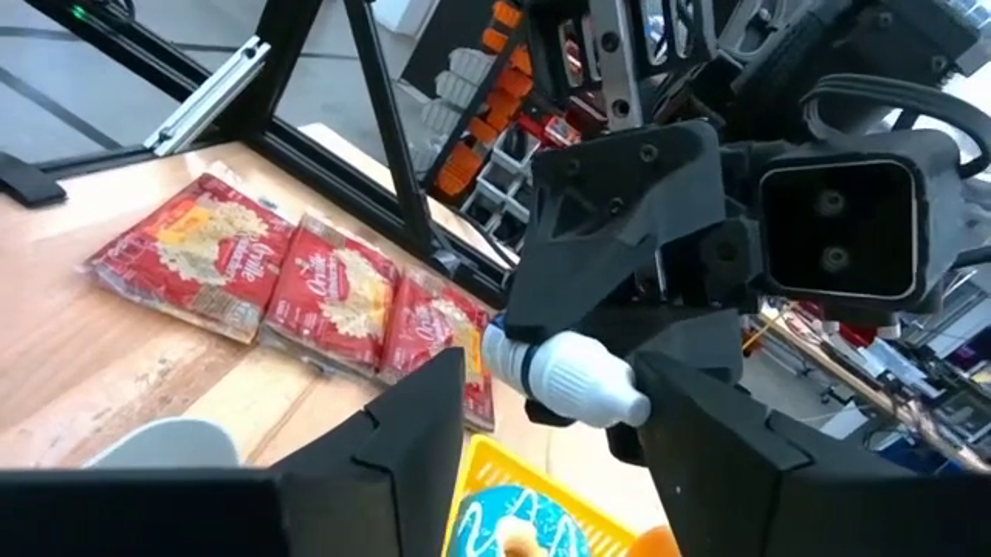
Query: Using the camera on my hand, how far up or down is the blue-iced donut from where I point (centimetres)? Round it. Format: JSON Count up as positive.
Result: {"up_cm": -16}
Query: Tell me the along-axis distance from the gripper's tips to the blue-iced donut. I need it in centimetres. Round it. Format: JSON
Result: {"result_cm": 12}
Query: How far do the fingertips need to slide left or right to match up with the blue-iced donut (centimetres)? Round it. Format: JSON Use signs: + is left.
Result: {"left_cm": 1}
